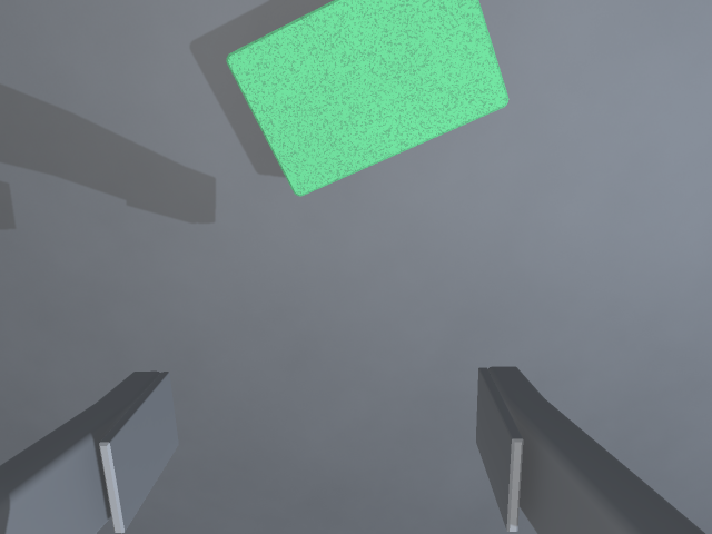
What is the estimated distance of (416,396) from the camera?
320 mm

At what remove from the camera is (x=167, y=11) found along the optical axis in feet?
0.749

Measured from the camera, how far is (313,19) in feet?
0.667

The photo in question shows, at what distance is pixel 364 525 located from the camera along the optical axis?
370mm

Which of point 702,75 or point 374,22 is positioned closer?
point 374,22

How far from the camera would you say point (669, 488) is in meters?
0.353

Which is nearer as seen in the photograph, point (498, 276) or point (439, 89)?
point (439, 89)

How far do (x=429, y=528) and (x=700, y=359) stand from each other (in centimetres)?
21.5

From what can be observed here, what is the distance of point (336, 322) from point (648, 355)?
0.618ft

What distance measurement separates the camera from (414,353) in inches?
12.05

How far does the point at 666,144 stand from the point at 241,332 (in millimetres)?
247

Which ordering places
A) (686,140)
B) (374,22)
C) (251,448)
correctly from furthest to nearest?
(251,448)
(686,140)
(374,22)

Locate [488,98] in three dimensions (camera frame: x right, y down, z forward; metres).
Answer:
(0.056, -0.071, 0.216)

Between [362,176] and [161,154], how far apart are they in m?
0.101

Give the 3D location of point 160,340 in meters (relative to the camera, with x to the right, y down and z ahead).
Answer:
(-0.116, 0.044, 0.303)

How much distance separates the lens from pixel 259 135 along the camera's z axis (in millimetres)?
251

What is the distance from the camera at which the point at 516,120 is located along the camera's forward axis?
24.8cm
